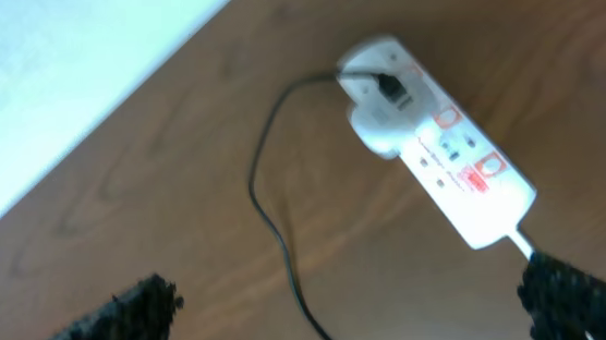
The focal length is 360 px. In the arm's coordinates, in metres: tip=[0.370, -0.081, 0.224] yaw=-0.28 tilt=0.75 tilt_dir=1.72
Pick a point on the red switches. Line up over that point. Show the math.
Red switches: at (477, 178)
Where the gripper would land: (429, 266)
Error right in the image ≈ 0.044 m
Error up in the image ≈ 0.069 m
Image right, in the arm's axes = (cos(yaw), sin(yaw)) = (cos(-0.28), sin(-0.28)) = (0.961, -0.276)
Image up, in the arm's axes = (-sin(yaw), cos(yaw)) = (0.276, 0.961)
Move = error right · image right + error up · image up = 0.044 · (0.961, -0.276) + 0.069 · (0.276, 0.961) = (0.061, 0.054) m
Goal = tip + move = (0.370, -0.081) + (0.061, 0.054) = (0.431, -0.027) m
Distance to move = √(0.061² + 0.054²) = 0.081 m
Lined up before the move (within 0.02 m)? 0.081 ≥ 0.02, so no
